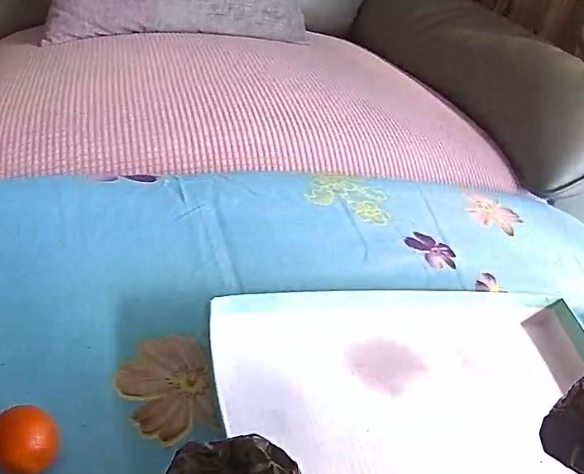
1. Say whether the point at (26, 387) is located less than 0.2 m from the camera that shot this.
No
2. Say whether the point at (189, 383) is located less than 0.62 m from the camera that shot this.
Yes
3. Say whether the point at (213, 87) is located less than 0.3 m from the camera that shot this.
No
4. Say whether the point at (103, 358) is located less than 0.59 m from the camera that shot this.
Yes
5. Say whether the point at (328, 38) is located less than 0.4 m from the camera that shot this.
No
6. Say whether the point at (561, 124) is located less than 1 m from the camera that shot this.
Yes
